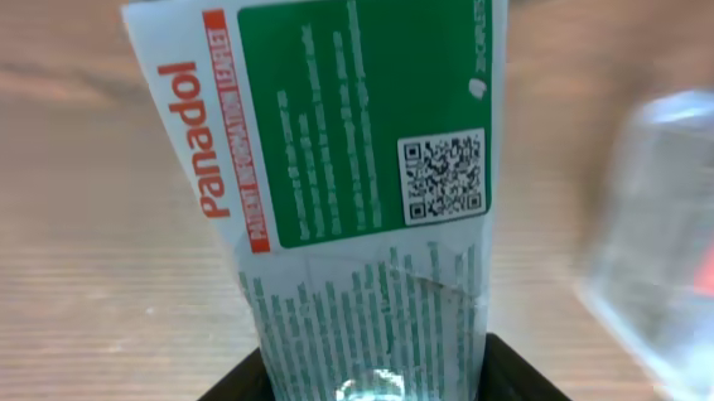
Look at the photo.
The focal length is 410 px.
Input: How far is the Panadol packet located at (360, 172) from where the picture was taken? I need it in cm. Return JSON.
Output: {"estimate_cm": 6.0}
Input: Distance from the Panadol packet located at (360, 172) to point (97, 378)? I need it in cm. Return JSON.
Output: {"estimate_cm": 22.6}
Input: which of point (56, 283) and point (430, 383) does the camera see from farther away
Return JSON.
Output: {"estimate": "point (56, 283)"}
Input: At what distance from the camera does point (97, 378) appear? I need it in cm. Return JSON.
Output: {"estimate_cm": 21.3}
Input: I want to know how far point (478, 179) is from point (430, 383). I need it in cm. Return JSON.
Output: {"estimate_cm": 4.1}
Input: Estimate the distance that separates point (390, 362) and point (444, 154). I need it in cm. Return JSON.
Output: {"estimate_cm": 4.0}
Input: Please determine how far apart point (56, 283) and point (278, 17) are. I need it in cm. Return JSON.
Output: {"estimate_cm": 20.2}
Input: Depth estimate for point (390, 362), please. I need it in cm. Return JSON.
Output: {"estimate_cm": 7.4}
